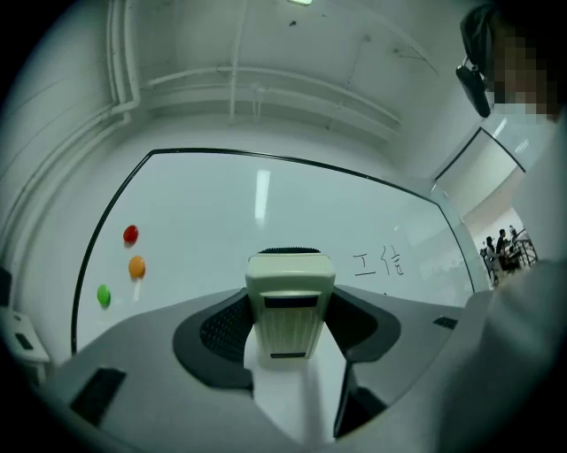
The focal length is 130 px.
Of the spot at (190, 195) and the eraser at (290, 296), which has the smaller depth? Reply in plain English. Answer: I'd say the eraser at (290, 296).
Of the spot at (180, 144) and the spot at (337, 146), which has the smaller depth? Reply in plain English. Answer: I'd say the spot at (180, 144).
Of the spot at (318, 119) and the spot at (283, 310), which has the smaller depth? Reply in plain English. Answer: I'd say the spot at (283, 310).
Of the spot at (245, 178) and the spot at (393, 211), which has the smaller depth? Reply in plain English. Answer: I'd say the spot at (245, 178).
